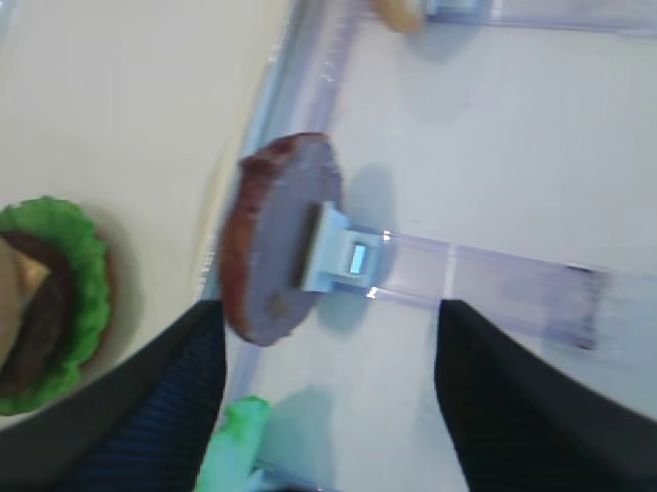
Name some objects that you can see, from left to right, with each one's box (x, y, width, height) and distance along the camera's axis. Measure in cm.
- green toy: [195, 397, 75, 95]; 18.3 cm
- clear plastic tray: [199, 0, 458, 403]; 28.6 cm
- brown toy meat patty: [219, 133, 122, 213]; 17.3 cm
- clear plastic strip: [339, 228, 272, 122]; 22.3 cm

